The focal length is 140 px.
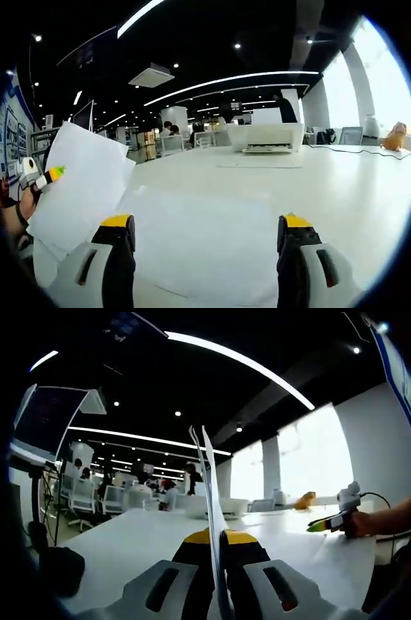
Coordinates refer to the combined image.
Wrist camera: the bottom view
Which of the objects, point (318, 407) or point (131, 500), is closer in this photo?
point (131, 500)

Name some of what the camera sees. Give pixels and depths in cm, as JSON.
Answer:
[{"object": "white table", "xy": [122, 536], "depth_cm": 24.8}]

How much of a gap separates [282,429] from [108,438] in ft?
20.28

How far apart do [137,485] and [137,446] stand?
129.01 inches

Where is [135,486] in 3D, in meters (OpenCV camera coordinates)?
(-1.521, 0.373, 2.150)

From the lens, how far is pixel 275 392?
6.902 feet

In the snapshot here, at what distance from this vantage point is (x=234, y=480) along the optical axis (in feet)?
16.21

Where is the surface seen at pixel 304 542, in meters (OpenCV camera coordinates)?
(0.240, 0.214, 0.280)

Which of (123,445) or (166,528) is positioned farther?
(123,445)

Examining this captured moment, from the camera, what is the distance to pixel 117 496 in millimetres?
1939

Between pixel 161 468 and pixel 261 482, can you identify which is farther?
pixel 161 468

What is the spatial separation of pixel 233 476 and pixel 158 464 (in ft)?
11.00

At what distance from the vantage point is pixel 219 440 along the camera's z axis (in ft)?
14.38

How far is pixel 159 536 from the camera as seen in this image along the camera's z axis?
0.34 meters

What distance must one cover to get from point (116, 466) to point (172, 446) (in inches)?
124.23

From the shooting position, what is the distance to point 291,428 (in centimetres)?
294.1

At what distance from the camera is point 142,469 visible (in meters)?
2.93

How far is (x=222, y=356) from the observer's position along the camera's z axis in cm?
167.2
